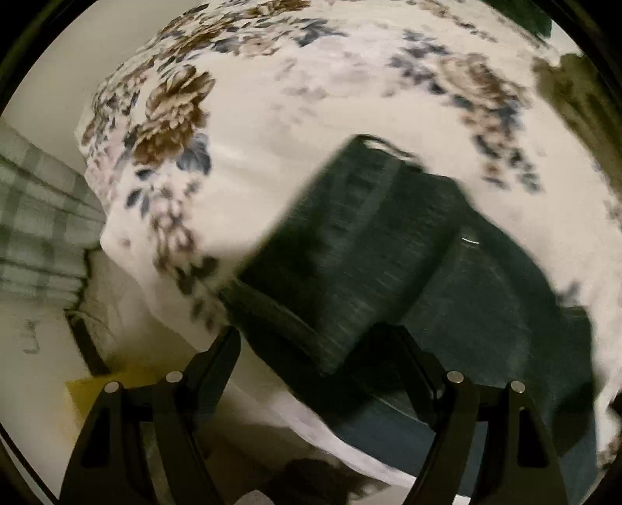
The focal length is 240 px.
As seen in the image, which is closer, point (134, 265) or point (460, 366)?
point (460, 366)

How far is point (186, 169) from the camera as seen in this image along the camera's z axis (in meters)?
0.225

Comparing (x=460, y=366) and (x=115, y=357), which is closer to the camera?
(x=460, y=366)

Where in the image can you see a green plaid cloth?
(34, 218)

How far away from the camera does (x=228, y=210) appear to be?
0.684 feet

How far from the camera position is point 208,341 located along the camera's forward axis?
205 millimetres

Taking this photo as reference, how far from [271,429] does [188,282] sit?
2.376ft

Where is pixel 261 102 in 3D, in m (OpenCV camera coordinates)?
(-0.052, -0.167, 0.202)

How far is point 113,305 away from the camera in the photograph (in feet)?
2.716

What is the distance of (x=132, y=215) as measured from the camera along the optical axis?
23.5 cm

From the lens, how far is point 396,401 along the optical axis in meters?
0.124

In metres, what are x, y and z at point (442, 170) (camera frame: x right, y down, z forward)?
(0.108, -0.077, 0.164)

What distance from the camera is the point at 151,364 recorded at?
2.508 ft

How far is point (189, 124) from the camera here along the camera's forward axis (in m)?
0.227

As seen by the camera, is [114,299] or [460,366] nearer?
[460,366]

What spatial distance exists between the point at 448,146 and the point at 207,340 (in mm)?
281

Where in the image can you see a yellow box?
(85, 392)

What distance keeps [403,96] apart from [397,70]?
1.56 inches

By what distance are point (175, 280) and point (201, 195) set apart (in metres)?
0.090

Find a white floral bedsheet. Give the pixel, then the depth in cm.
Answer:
[271,96], 19.9 cm
